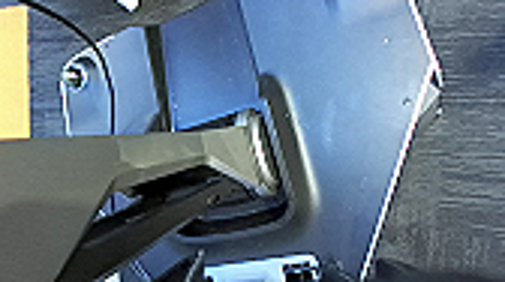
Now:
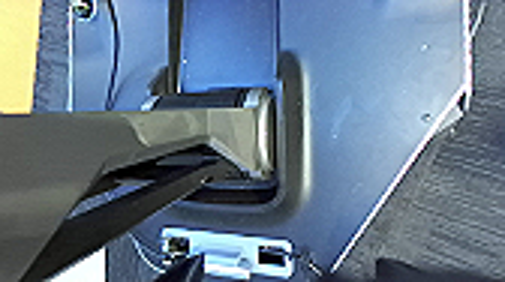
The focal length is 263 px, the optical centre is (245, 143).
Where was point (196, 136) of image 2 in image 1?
[194, 157]
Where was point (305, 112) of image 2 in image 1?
[294, 123]
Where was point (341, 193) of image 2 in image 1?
[349, 192]
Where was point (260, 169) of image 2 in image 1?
[263, 183]
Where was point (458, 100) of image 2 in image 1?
[430, 79]
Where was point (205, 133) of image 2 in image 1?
[203, 154]
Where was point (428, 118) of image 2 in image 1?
[408, 102]
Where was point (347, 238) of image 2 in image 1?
[368, 235]
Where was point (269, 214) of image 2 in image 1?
[285, 229]
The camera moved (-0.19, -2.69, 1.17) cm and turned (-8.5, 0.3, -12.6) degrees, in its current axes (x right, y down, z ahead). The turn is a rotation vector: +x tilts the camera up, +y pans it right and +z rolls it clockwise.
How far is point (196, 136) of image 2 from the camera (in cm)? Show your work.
Match in image 1: (194, 157)
Lens distortion: small
Corrected for the turn = (194, 157) rotated by (8.5, -0.3, 12.6) degrees = (195, 106)
Disparity in y = 106 − 136 = -30 px
Pixels from centre = 106 − 143 = -37 px
Depth = (focal length × move down − pixels from centre × move ahead) / disparity = (263 × (-2.69) − (-37) × 1.17) / (-30) = (-707.47 − (-43.29)) / (-30) = -664.18 / (-30) = 22.1 cm
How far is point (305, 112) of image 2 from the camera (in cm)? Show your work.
Match in image 1: (294, 123)
Lens distortion: small
Corrected for the turn = (294, 123) rotated by (8.5, -0.3, 12.6) degrees = (301, 95)
Disparity in y = 95 − 112 = -17 px
Pixels from centre = 95 − 143 = -48 px
Depth = (focal length × move down − pixels from centre × move ahead) / disparity = (263 × (-2.69) − (-48) × 1.17) / (-17) = (-707.47 − (-56.16)) / (-17) = -651.31 / (-17) = 38.3 cm
